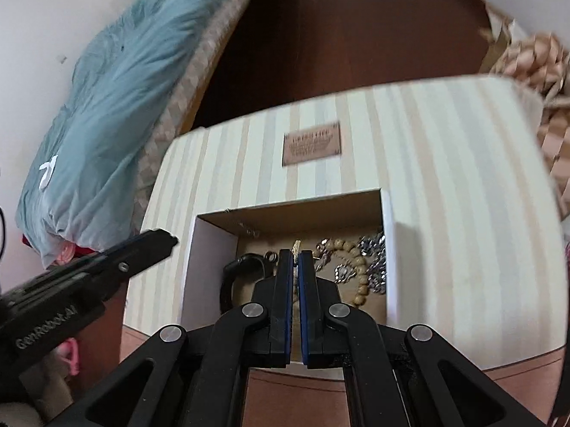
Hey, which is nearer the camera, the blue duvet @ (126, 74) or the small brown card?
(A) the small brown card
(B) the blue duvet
A

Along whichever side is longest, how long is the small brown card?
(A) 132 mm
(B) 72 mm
B

